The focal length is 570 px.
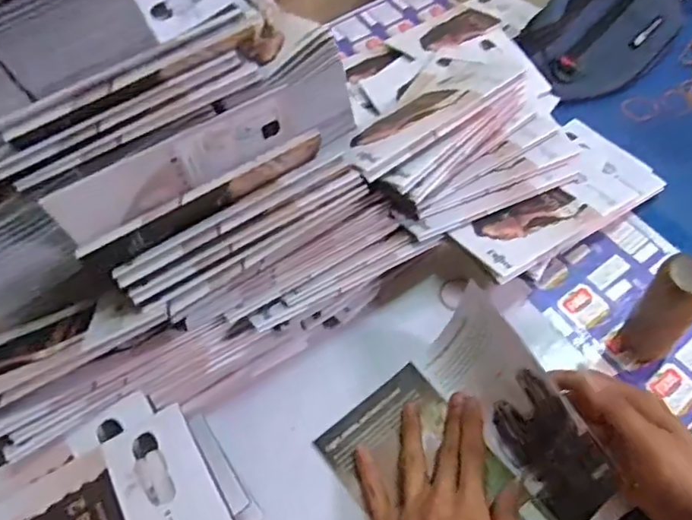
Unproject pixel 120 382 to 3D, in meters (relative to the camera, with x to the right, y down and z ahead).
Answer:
(-0.148, 0.082, 0.398)

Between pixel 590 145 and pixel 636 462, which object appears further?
pixel 590 145

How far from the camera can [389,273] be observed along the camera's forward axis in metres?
0.498

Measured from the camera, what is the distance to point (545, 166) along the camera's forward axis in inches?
19.71

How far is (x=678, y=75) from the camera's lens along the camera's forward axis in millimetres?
606

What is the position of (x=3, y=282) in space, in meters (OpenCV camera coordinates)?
(-0.230, 0.016, 0.416)

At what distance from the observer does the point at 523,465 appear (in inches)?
16.20

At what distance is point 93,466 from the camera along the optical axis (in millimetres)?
379

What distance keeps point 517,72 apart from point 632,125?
20.6cm

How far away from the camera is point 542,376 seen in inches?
14.87

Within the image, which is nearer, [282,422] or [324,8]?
[282,422]

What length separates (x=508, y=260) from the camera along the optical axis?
1.439ft

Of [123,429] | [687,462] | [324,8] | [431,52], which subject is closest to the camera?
[687,462]

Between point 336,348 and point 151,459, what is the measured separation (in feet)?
0.541

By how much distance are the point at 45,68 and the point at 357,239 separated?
258 mm

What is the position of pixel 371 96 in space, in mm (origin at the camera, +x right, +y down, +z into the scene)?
(28, -167, 584)

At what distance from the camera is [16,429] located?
1.219 feet

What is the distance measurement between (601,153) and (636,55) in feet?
0.503

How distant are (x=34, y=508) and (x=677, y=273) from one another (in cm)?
44.2

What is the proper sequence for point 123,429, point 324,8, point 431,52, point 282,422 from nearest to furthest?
point 123,429 → point 282,422 → point 431,52 → point 324,8

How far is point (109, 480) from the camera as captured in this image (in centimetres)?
37.1

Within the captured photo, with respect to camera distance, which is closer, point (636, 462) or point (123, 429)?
point (636, 462)
